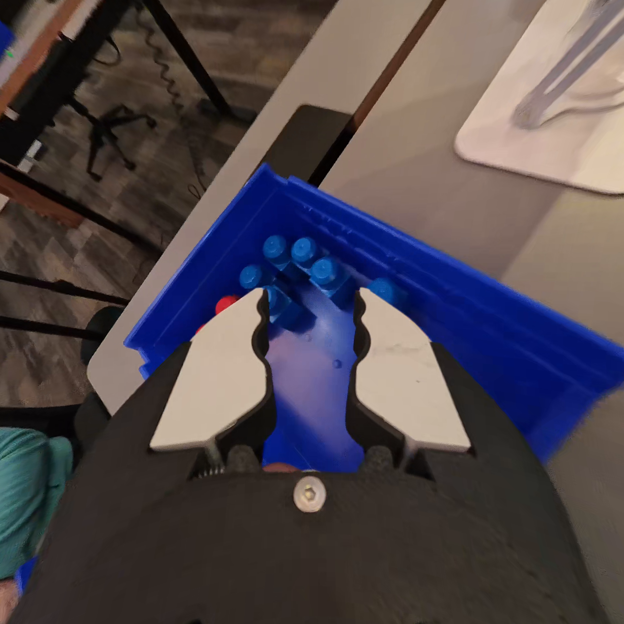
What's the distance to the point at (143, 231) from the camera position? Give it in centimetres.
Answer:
174.9
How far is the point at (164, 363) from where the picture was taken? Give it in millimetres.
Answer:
83
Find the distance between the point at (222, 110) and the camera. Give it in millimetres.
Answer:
1716
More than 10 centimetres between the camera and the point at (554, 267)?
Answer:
yes
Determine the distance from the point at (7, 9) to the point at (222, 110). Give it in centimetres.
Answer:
95.1
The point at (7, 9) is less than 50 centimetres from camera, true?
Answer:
no
